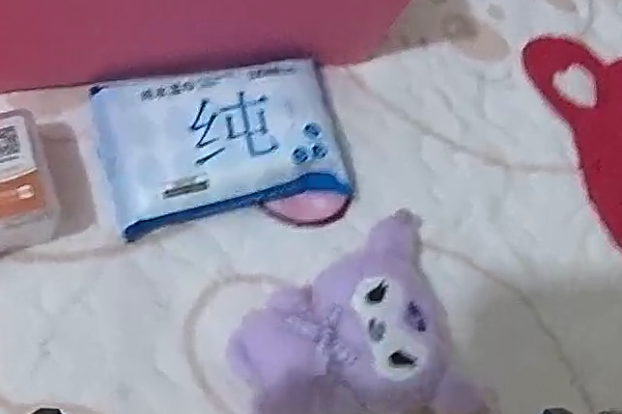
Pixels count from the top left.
Looking at this picture, how long is the blue wet-wipe pack at (x=209, y=142)? In centimetres, please. Reply in plain English.
11.7 cm or so.
What's the 3D distance the bed cover at (x=557, y=221) to the blue wet-wipe pack at (x=209, y=142)? In centimetres, please. Reply in plain English.
It's about 20.9 cm.
